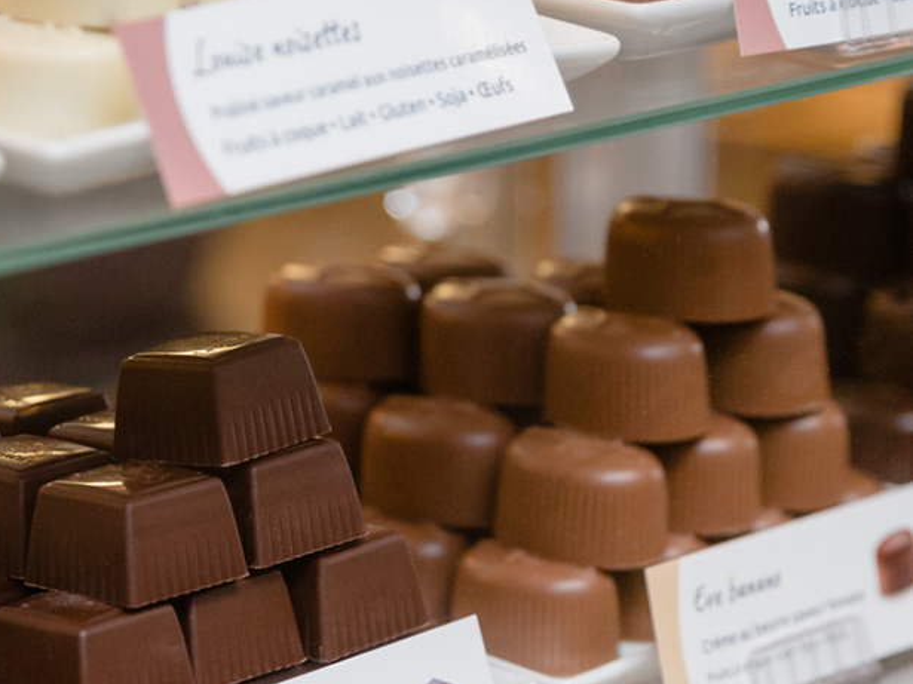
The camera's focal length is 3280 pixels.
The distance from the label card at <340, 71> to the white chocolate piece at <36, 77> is six centimetres.
